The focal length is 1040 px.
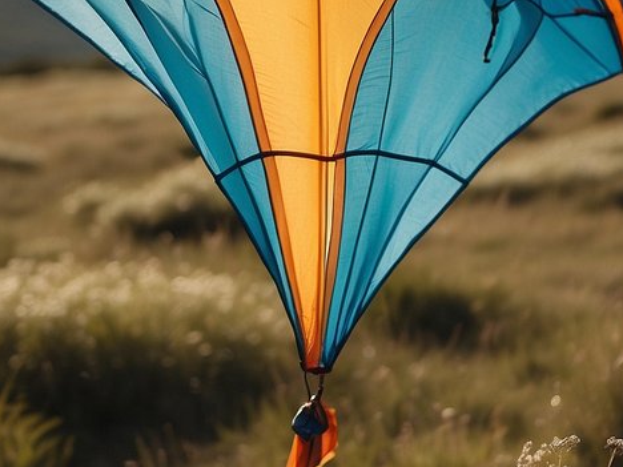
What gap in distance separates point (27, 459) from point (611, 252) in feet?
18.6

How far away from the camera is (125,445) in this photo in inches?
225

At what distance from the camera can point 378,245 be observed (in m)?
3.49

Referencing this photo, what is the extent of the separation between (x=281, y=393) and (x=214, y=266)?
2.99 m

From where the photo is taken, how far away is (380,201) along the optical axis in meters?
3.48

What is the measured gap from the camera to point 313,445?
330 centimetres

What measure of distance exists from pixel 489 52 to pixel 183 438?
10.1 feet

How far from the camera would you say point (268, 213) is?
344 cm

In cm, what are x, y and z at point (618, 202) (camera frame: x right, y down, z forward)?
(327, -34, 1112)

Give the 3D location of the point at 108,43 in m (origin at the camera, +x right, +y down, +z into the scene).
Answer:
(-0.73, -0.69, 3.69)

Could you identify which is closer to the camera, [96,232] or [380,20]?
[380,20]

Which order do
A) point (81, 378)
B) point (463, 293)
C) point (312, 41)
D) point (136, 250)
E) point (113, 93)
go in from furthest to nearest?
point (113, 93)
point (136, 250)
point (463, 293)
point (81, 378)
point (312, 41)

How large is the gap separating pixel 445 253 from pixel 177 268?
2.35 m

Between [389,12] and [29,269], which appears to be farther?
[29,269]

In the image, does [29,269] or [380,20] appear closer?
[380,20]

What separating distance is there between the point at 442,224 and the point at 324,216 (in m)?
7.19

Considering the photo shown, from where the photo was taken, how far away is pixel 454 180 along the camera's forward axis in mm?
3497

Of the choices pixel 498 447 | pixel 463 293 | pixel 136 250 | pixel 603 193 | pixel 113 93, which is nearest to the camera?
pixel 498 447

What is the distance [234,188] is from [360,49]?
0.62 m

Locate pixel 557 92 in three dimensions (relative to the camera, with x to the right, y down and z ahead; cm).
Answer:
(84, -48, 351)

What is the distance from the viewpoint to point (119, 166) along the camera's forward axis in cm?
1544

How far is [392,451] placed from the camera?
5.08m

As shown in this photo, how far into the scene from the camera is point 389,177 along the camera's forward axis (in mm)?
3477
